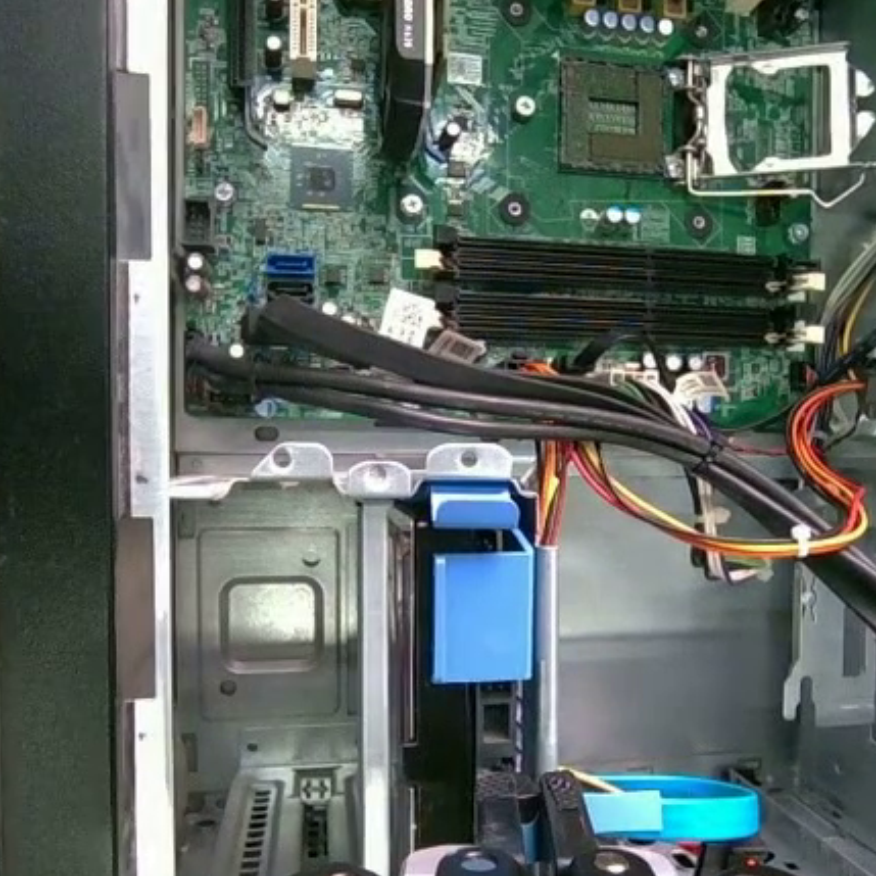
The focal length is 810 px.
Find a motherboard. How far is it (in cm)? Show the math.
Position in the image: (442, 166)
Edge pixels: (180, 201), (809, 207)
Size in the image = √((809 - 180)² + (207 - 201)²) = 629 px
True size ≈ 24.2 cm
Distance from the camera = focal length × true size / size in the image = 810 × 24.2 / 629 = 31.2 cm
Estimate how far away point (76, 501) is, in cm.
13.2
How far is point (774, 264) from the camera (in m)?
0.318
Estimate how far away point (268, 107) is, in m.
0.284
